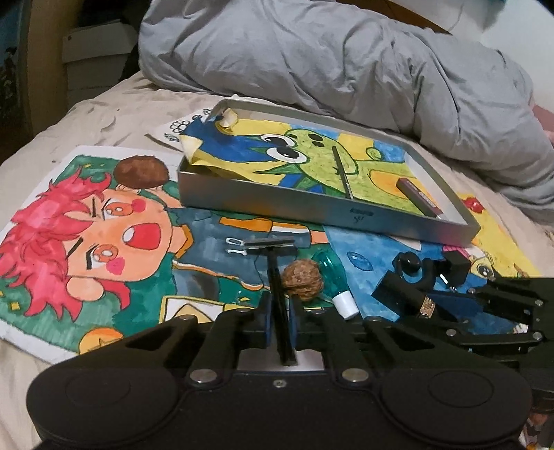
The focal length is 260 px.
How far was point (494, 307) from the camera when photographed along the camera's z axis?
0.472 feet

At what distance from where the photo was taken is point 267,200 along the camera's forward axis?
0.221 metres

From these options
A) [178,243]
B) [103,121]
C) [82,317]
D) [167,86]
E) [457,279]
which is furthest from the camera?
[167,86]

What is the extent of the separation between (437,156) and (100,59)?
115.2 centimetres

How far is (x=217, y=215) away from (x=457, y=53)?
0.889 m

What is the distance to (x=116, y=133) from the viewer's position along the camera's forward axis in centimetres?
29.9

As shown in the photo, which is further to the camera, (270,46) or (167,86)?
(167,86)

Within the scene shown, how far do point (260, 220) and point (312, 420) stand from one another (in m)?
0.199

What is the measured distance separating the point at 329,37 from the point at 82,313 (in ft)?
2.162

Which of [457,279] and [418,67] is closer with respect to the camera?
[457,279]

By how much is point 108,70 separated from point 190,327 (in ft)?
3.393

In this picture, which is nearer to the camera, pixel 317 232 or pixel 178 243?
pixel 178 243

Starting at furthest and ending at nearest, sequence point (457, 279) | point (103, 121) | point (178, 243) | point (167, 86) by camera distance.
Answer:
point (167, 86)
point (103, 121)
point (457, 279)
point (178, 243)

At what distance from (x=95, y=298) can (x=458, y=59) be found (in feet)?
3.121

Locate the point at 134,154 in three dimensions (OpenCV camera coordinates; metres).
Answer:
(-0.174, -0.101, 0.265)

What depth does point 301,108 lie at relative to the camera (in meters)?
0.545

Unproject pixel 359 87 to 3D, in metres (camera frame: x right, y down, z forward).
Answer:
(0.175, -0.334, 0.481)

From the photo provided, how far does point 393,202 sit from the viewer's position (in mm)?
309

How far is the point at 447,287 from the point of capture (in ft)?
0.719

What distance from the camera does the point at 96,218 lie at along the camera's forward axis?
184 millimetres

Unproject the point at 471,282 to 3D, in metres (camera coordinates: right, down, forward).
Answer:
(0.218, 0.050, 0.233)

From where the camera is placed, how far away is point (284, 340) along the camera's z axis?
13.2 centimetres

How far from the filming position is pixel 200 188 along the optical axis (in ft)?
0.694
